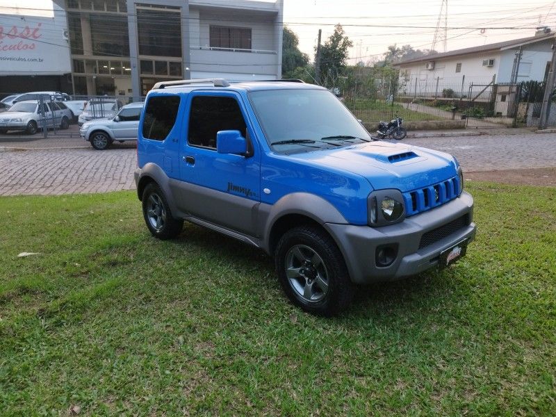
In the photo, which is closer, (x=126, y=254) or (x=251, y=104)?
(x=251, y=104)

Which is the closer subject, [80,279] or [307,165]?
[307,165]

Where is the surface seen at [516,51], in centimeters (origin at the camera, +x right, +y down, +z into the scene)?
(1661, -1099, 3023)

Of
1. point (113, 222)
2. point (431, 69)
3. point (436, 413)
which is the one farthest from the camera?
point (431, 69)

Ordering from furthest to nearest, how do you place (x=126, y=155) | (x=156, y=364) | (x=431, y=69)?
(x=431, y=69) > (x=126, y=155) > (x=156, y=364)

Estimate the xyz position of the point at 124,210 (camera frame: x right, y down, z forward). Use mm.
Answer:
(-2550, 29, 7207)

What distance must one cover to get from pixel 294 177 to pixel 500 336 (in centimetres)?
208

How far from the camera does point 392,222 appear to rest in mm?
3373

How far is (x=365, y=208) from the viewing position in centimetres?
329

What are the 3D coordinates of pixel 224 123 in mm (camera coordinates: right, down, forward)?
(-560, -885, 4504)

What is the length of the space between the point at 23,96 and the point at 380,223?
89.7 feet

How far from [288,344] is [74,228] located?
13.8 feet

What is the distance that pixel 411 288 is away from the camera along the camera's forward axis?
422cm

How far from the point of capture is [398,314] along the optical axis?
148 inches

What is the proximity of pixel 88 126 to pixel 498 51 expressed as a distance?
27.5 metres

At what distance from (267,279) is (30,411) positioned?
234 centimetres

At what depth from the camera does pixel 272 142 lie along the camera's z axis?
4078 mm

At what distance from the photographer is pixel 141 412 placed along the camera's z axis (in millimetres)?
2754

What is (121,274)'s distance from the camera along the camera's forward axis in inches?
183

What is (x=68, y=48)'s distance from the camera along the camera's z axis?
104 ft

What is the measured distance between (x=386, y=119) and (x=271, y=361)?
20186 millimetres

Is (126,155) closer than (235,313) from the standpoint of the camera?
No

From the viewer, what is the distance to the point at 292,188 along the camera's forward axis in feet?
12.3
